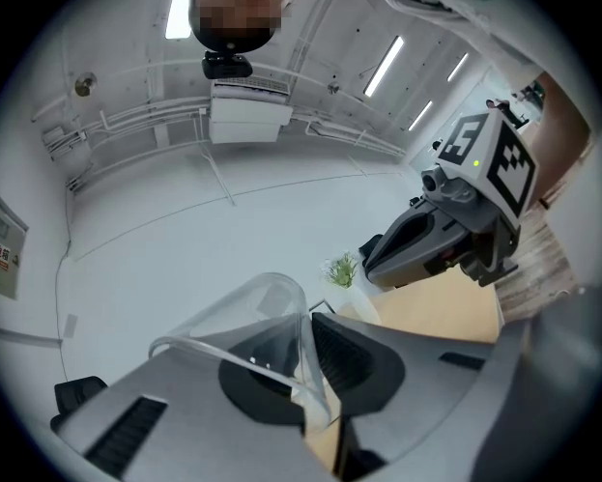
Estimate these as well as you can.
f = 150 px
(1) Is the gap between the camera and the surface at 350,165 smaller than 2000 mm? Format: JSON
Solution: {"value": false}
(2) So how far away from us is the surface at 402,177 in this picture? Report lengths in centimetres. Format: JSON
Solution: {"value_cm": 355.0}
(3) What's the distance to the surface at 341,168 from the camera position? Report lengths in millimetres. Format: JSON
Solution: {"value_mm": 2303}
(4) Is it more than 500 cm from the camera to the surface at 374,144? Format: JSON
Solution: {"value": false}
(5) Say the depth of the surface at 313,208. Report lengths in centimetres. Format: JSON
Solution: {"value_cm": 157.3}
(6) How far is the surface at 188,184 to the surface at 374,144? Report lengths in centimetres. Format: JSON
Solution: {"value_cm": 360.4}
